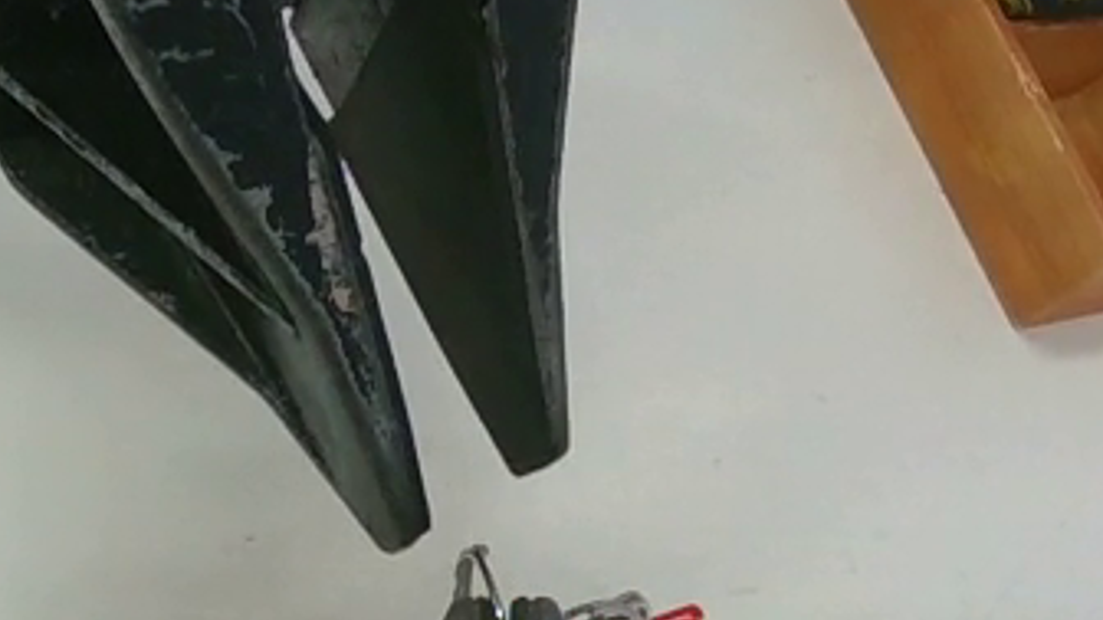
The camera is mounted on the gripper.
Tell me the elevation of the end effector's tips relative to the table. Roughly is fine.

15 centimetres

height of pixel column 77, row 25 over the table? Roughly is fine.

16 centimetres

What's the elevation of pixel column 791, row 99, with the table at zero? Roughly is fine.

0 centimetres

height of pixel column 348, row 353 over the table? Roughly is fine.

16 centimetres

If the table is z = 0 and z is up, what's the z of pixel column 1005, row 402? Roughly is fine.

0 centimetres

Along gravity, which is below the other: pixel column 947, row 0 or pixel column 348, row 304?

Pixel column 947, row 0

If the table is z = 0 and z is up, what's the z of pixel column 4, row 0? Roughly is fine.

17 centimetres

